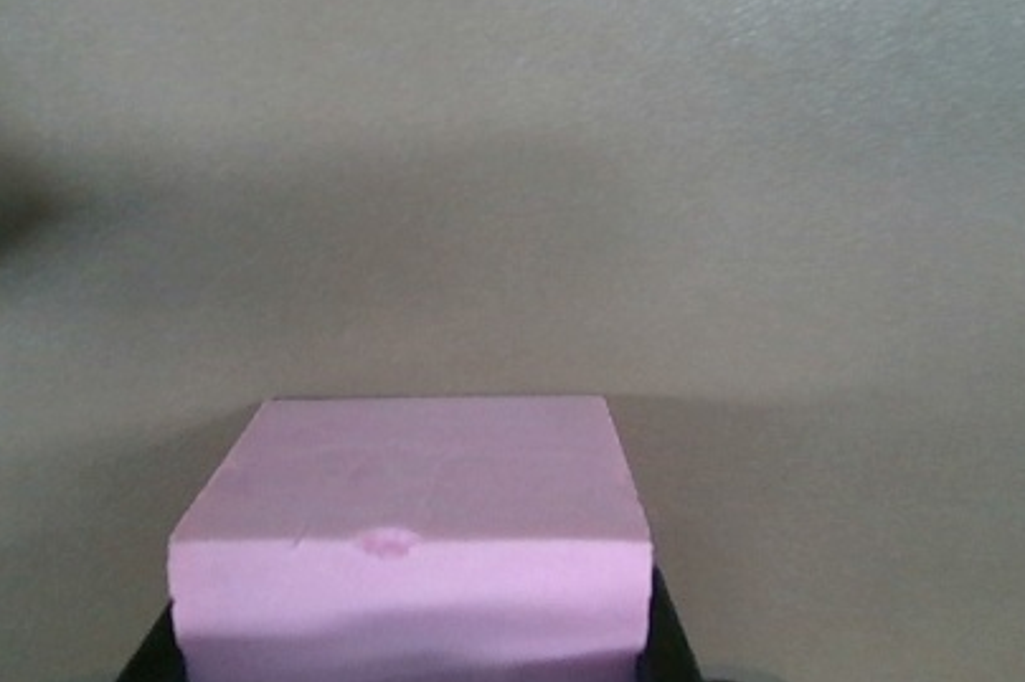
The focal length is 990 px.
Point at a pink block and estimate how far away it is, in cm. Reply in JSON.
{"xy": [409, 579], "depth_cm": 12.5}
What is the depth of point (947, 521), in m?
0.182
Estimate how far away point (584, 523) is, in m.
0.129
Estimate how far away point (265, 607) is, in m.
0.125
